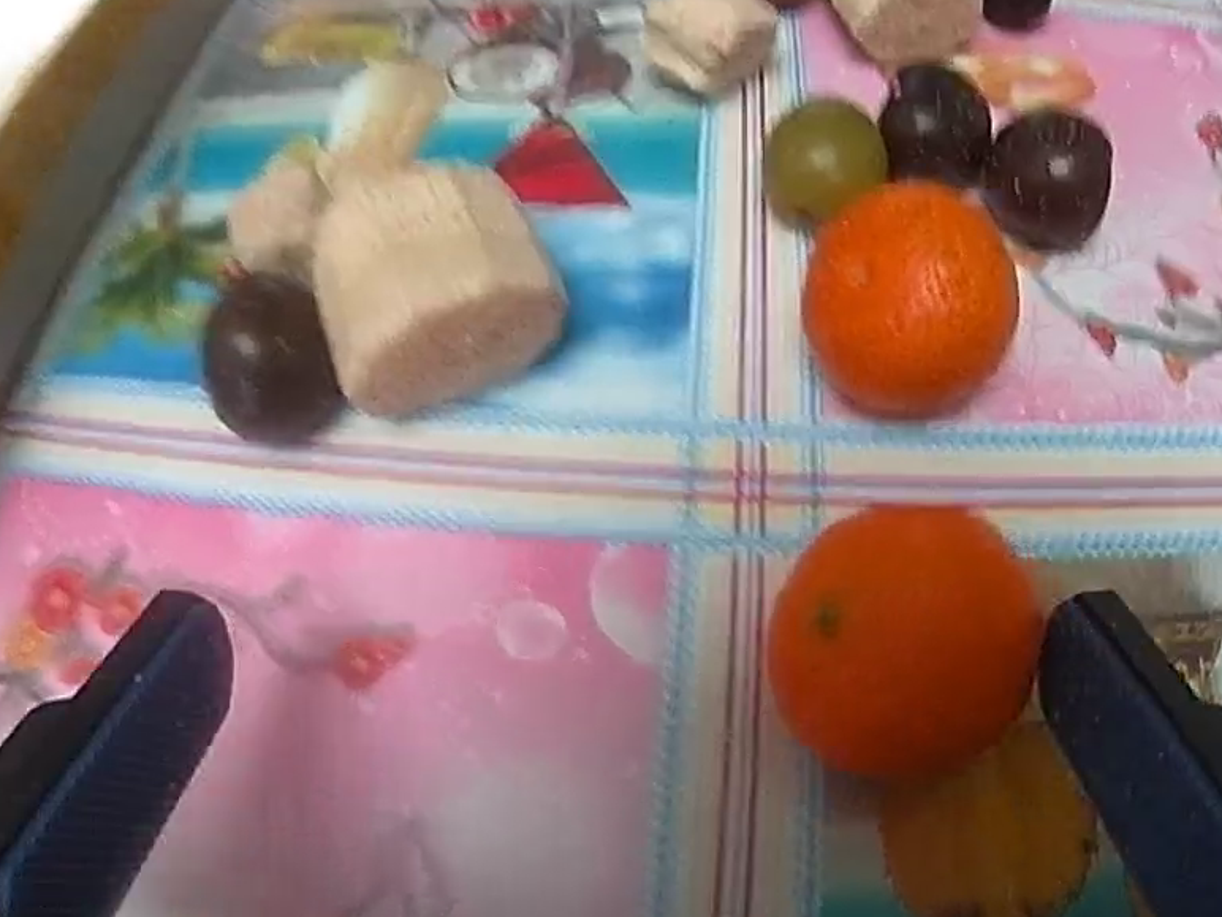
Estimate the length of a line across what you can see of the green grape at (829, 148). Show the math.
Physical span ~ 2.4 cm
Endpoints: (766, 192), (872, 120)
Span in the image = sqrt((872 - 766)**2 + (192 - 120)**2) = 128 px
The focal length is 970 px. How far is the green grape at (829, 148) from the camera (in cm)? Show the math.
Distance from the camera = focal length * physical span / span in the image = 970 * 2.4 / 128 = 18.2 cm
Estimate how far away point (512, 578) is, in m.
0.139
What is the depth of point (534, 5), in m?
0.232
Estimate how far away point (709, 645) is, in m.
0.132
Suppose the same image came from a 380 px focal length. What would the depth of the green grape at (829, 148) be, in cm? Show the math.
Distance from the camera = focal length * physical span / span in the image = 380 * 2.4 / 128 = 7.1 cm
